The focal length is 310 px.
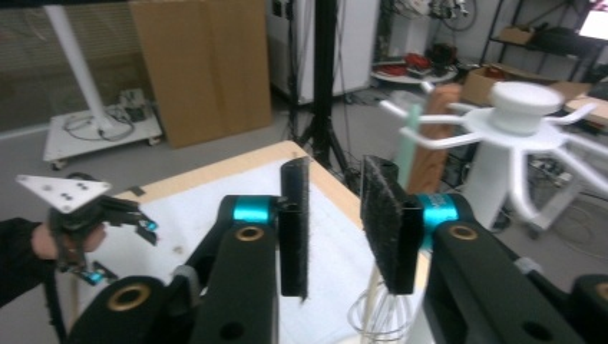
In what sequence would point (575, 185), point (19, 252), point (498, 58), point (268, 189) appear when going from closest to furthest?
1. point (19, 252)
2. point (268, 189)
3. point (575, 185)
4. point (498, 58)

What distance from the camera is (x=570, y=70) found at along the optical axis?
8.033 feet

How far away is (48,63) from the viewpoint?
2.28m

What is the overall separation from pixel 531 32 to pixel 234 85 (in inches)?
92.97

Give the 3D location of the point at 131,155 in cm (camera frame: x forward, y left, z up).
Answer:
(203.0, 113.4, 10.3)

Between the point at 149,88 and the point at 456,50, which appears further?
the point at 456,50

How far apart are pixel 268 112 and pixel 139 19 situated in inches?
38.83

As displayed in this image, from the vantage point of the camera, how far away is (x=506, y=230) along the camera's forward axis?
4.920 feet

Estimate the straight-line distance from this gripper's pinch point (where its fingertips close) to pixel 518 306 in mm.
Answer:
69

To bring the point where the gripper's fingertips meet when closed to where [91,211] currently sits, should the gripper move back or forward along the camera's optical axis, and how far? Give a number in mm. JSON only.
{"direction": "forward", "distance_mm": 325}

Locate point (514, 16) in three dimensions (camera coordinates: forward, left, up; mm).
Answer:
(2716, -1841, 1361)

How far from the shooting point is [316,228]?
25.60 inches

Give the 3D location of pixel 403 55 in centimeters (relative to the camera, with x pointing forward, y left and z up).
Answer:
(297.5, -94.9, 111.2)

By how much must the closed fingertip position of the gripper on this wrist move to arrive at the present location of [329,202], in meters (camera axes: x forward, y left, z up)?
(0.603, -0.047, -0.066)

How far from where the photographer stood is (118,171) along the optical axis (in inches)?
74.28

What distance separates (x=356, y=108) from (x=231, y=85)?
42.21 inches

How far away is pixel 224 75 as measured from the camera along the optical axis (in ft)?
6.56

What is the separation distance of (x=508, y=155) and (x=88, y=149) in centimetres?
232.0

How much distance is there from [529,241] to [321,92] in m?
1.22

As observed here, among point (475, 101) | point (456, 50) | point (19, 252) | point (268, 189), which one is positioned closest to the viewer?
point (19, 252)

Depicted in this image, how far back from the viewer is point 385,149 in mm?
2104

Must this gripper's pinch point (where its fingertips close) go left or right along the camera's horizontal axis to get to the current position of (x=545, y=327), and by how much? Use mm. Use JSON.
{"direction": "right", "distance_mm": 28}

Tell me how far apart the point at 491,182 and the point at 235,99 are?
2.12 m

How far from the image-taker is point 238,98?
2.13 m

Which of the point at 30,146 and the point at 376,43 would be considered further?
the point at 376,43

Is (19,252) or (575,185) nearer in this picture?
(19,252)

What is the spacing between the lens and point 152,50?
5.675 ft
